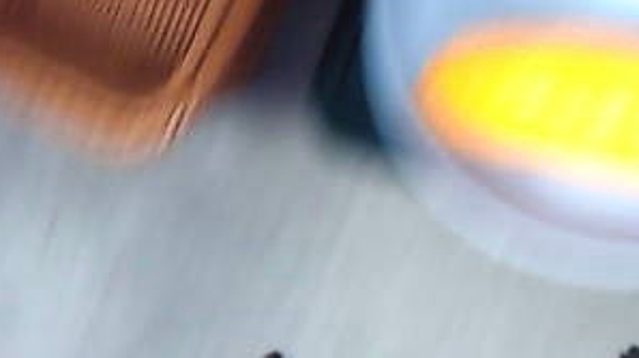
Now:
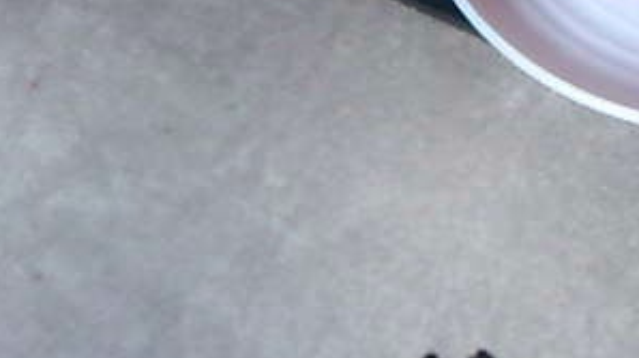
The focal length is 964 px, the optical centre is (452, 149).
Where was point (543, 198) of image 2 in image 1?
[526, 335]
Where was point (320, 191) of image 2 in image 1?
[344, 348]
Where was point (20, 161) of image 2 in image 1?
[102, 347]
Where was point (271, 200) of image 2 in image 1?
out of view
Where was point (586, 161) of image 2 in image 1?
[558, 299]
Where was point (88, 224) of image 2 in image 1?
out of view
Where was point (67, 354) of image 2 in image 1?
out of view
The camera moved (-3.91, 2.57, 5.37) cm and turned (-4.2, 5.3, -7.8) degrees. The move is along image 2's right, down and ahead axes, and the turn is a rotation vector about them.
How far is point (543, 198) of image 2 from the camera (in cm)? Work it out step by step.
Match in image 1: (526, 335)
Lens distortion: small
With the camera's turn undone = (526, 335) rotated by (4.2, -5.3, 7.8) degrees = (416, 265)
Shift in x = 416 − 543 = -127 px
Pixels from centre = 416 − 452 = -36 px
Depth = (focal length × move right − pixels from centre × move ahead) ÷ shift = (964 × (-3.91) − (-36) × 5.37) ÷ (-127) = (-3769.24 − (-193.32)) ÷ (-127) = -3575.92 ÷ (-127) = 28.2 cm
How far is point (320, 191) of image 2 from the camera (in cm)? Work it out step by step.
Match in image 1: (344, 348)
Lens distortion: small
With the camera's turn undone = (344, 348) rotated by (4.2, -5.3, 7.8) degrees = (233, 255)
Shift in x = 233 − 320 = -87 px
Pixels from centre = 233 − 452 = -219 px
Depth = (focal length × move right − pixels from centre × move ahead) ÷ shift = (964 × (-3.91) − (-219) × 5.37) ÷ (-87) = (-3769.24 − (-1176.03)) ÷ (-87) = -2593.21 ÷ (-87) = 29.8 cm
